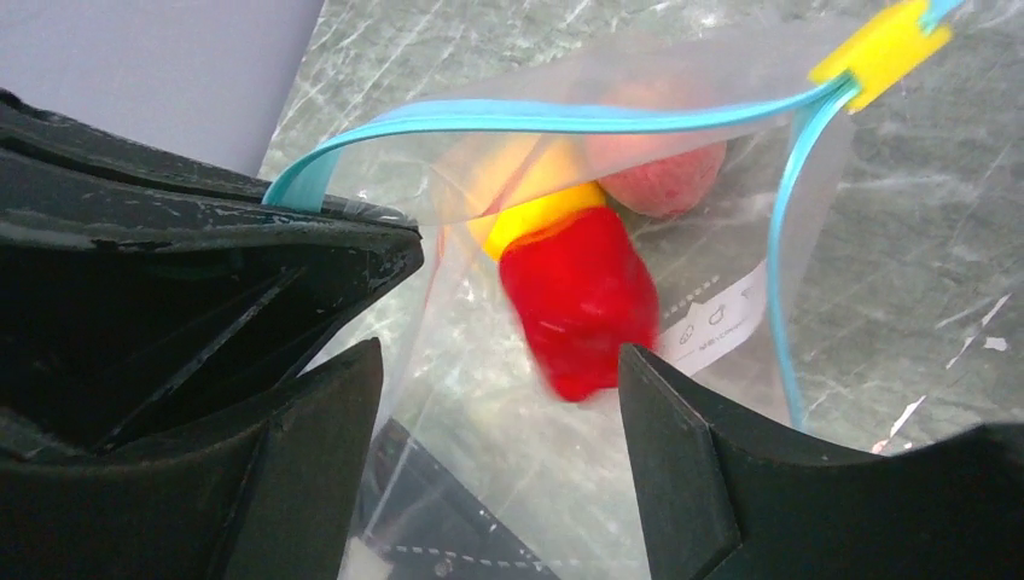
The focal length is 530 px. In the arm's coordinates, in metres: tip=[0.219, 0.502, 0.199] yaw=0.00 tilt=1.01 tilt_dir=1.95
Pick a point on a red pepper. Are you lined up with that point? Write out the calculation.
Red pepper: pixel (581, 326)
Spot straight below the gripper: (594, 339)
Gap right in the picture ≈ -0.004 m
Gap up in the picture ≈ 0.005 m
Picture right, in the arm's axes = (cos(yaw), sin(yaw)) = (cos(0.00), sin(0.00)) = (1.000, 0.000)
Picture up, in the arm's axes = (-sin(yaw), cos(yaw)) = (0.000, 1.000)
Move = gap right * picture right + gap up * picture up = -0.004 * (1.000, 0.000) + 0.005 * (0.000, 1.000) = (-0.004, 0.005) m
Target = tip + move = (0.219, 0.502) + (-0.004, 0.005) = (0.215, 0.507) m
Length of the move = sqrt((-0.004)^2 + 0.005^2) = 0.006 m
Lined up (within 0.02 m)? 0.006 < 0.02, so yes
